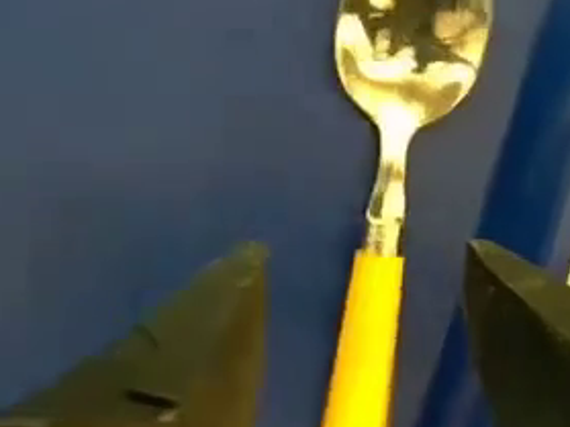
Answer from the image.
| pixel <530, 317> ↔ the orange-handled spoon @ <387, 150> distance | 5 in |
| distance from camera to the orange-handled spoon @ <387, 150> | 8 in |
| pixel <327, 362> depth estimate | 8 in |
